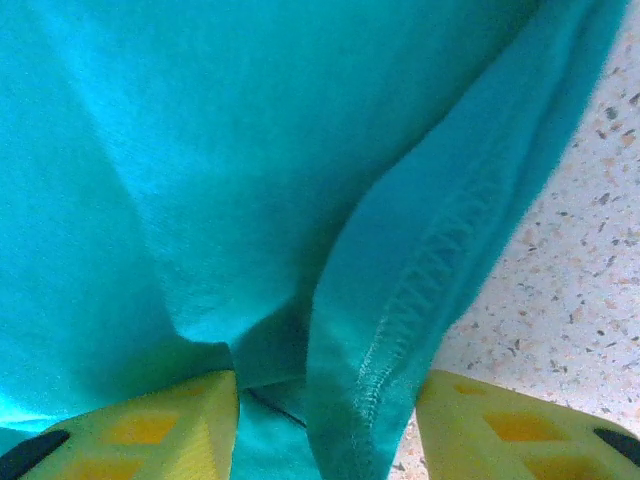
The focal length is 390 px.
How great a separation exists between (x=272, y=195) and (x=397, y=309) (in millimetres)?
40

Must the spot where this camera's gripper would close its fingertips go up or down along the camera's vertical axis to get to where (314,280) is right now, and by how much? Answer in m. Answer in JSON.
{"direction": "up", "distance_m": 0.025}

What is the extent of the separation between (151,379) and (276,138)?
0.07 m

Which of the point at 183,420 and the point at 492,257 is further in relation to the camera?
the point at 492,257

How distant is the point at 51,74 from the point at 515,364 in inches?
5.43

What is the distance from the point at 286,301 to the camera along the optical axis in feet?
0.33

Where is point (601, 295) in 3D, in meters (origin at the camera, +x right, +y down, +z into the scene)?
(0.078, 0.014, 0.108)

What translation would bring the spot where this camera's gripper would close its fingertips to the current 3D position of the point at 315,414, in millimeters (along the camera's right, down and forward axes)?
(-3, 6, 0)

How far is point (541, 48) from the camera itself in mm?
91

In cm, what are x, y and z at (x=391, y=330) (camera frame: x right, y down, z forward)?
(1.6, 1.9, 8.7)

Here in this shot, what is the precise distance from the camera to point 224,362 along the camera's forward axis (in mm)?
100

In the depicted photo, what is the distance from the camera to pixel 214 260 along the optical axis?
3.77 inches

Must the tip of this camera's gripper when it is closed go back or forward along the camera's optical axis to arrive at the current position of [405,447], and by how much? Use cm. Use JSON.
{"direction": "forward", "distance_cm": 1.9}

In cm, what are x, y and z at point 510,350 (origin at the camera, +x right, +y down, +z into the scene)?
(5.3, 3.0, 10.9)

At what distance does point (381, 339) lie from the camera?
88 mm

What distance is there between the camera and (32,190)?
0.299ft

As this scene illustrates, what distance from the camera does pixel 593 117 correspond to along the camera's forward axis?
101 millimetres

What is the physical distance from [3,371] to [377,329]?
91 millimetres

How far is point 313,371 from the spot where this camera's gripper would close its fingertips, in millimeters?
6

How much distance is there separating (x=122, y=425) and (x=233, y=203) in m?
0.05

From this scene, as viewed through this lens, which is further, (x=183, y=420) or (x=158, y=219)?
(x=158, y=219)

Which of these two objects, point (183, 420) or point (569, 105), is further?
point (569, 105)

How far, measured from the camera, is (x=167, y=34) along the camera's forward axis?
84 millimetres

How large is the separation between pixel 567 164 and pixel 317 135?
6.7 cm

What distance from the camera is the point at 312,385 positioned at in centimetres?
9.2
